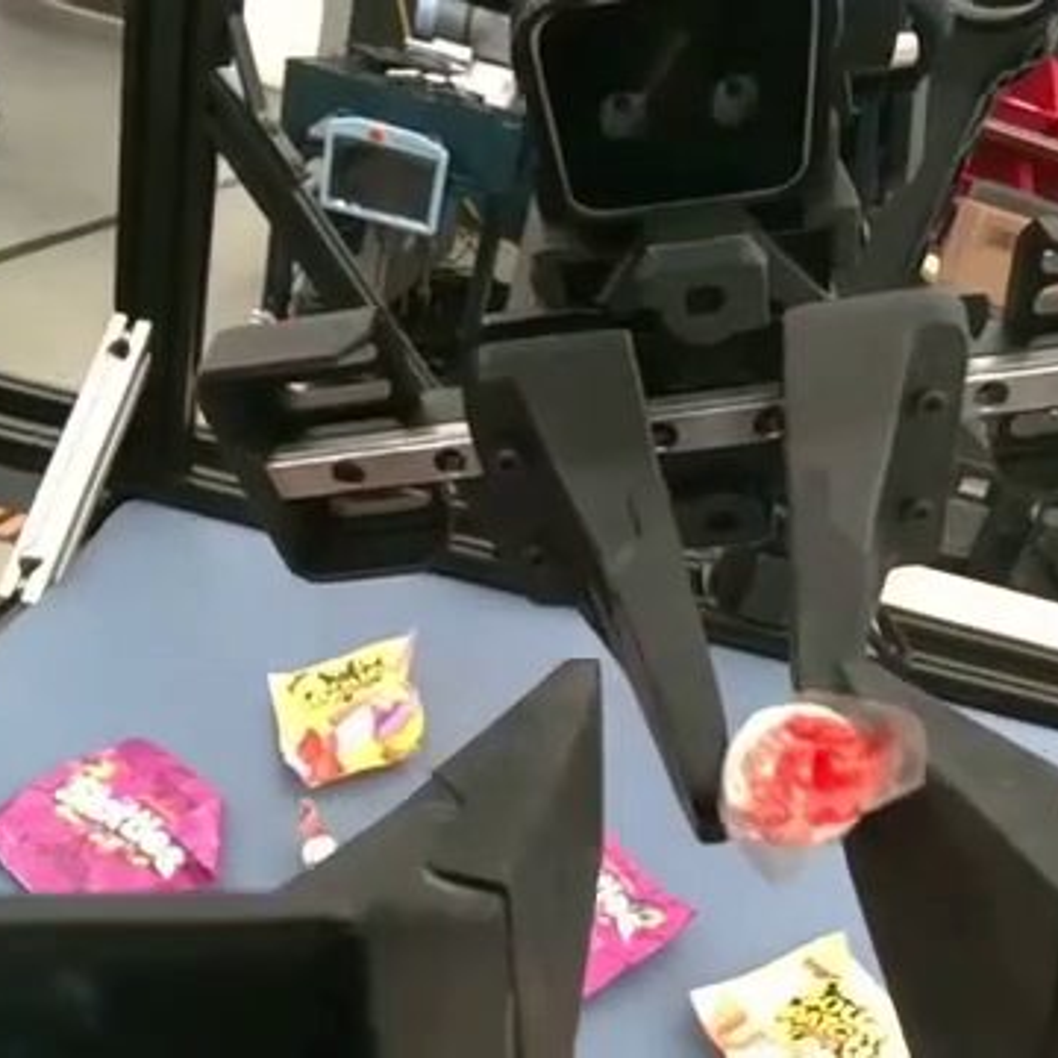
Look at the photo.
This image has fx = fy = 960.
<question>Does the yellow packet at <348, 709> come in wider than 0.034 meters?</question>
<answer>Yep</answer>
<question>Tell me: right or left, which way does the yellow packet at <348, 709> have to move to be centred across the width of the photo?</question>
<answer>Right</answer>
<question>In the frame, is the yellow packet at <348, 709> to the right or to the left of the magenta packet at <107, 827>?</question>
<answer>Right</answer>
